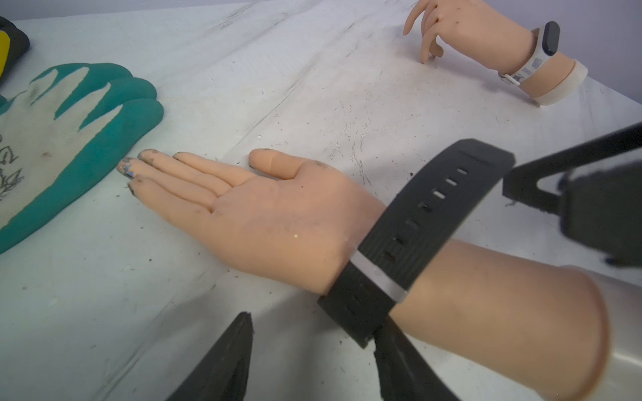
(1) If the picture were mirrored top-to-bottom, would the watch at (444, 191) then sit nearer the bottom edge than the teal glove?
A) yes
B) no
Solution: B)
(2) Which half of the frame is the better place to drop a tool that must not touch the teal glove, right or left?
A) left
B) right
Solution: B)
(3) So that the arms' paths don't cross, which object should the left-hand arm in the image handle, the watch or the teal glove?
A) the teal glove
B) the watch
Solution: A)
(4) To get farther from the watch, which way should the gripper slide sideways in the camera's view, right or left?
A) left
B) right
Solution: A)
(5) Should the photographer's focus distance for the watch be set nearer or farther compared with that for the teal glove?
A) nearer
B) farther
Solution: A)
(6) With +z pointing forward from the camera, does the teal glove have the lesser z coordinate compared with the watch?
A) yes
B) no
Solution: B)
